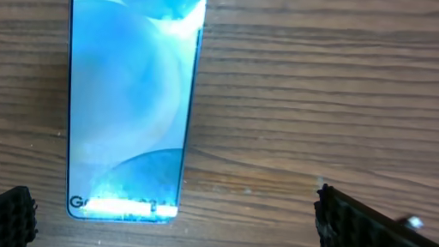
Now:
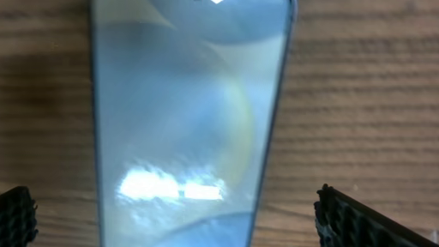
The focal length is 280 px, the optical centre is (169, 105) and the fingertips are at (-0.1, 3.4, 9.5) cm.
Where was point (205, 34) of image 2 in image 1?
[146, 11]
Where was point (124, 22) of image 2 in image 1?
[93, 0]
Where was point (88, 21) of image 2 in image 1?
out of view
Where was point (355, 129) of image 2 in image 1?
[256, 92]
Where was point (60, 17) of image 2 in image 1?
out of view
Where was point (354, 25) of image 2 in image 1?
[248, 15]
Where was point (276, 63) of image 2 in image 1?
[195, 35]
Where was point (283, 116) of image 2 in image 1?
[203, 76]
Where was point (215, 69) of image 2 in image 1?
[153, 36]
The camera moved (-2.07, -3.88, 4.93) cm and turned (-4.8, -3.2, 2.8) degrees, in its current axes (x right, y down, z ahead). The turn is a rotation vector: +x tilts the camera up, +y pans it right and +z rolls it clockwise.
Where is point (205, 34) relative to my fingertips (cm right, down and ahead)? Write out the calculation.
Same point in image 1: (146, 11)
Lens distortion: small
With the camera's turn undone = (146, 11) rotated by (4.8, 3.2, -2.8) degrees = (156, -15)
Parallax in x = 156 - 205 = -49 px
Pixels from centre = 156 - 169 = -13 px
Depth = (focal length · move right - pixels from centre · move ahead) / parallax = (280 · (-2.07) - (-13) · 4.93) / (-49) = (-579.6 - (-64.09)) / (-49) = -515.51 / (-49) = 10.5 cm
Right of the camera = (x - centre x) · depth / focal length = (205 - 169) · 10.5 / 280 = 1.4 cm
Down from the camera = (y - centre y) · depth / focal length = (34 - 105) · 10.5 / 280 = -2.7 cm
From the fingertips = (right, down, depth) - fingertips = (1.4, -2.7, 10.5) - (-0.1, 3.4, 9.5) = (1.5, -6.1, 1.0) cm
Is that point where the fingertips would close? no
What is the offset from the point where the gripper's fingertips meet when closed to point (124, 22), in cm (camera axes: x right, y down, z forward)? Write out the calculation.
Same point in image 1: (93, 0)
Lens distortion: small
With the camera's turn undone = (93, 0) rotated by (4.8, 3.2, -2.8) degrees = (102, -22)
Parallax in y = -22 - 22 = -44 px
Pixels from centre = -22 - 105 = -127 px
Depth = (focal length · move down - pixels from centre · move ahead) / parallax = (280 · (-3.88) - (-127) · 4.93) / (-44) = (-1086.4 - (-626.11)) / (-44) = -460.29 / (-44) = 10.5 cm
Right of the camera = (x - centre x) · depth / focal length = (124 - 169) · 10.5 / 280 = -1.7 cm
Down from the camera = (y - centre y) · depth / focal length = (22 - 105) · 10.5 / 280 = -3.1 cm
From the fingertips = (right, down, depth) - fingertips = (-1.7, -3.1, 10.5) - (-0.1, 3.4, 9.5) = (-1.6, -6.5, 1.0) cm
Is that point where the fingertips would close? no
